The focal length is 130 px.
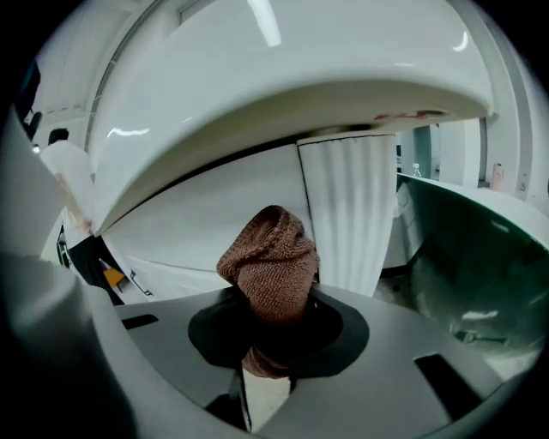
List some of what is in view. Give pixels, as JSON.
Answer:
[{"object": "dark green basin", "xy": [479, 265]}, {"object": "brown knitted cloth", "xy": [270, 265]}]

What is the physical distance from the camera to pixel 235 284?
0.08 metres
